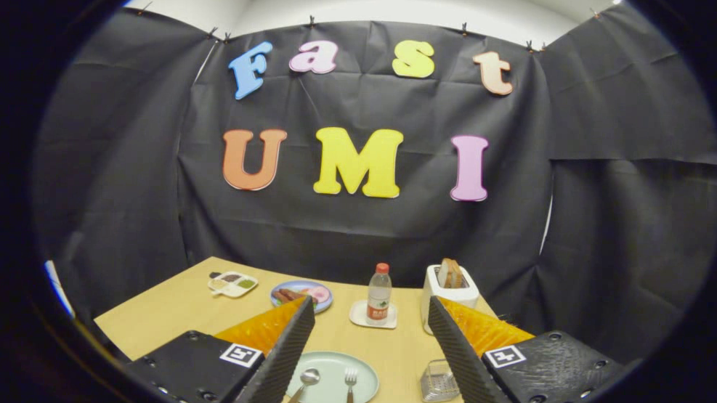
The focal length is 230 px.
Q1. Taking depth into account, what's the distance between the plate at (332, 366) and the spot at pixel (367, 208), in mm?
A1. Estimated: 655 mm.

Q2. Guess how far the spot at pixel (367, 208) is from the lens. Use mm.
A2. I'd estimate 901 mm.

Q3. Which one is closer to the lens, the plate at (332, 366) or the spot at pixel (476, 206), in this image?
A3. Looks like the plate at (332, 366).

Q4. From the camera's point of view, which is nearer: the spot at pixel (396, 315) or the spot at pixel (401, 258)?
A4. The spot at pixel (396, 315), I think.

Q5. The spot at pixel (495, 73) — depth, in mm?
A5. Roughly 795 mm.

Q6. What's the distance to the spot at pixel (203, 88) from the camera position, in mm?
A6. Depth: 894 mm.

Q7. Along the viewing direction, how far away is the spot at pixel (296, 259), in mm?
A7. The spot at pixel (296, 259) sits about 936 mm away.

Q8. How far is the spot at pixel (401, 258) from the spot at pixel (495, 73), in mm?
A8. They're about 1070 mm apart.

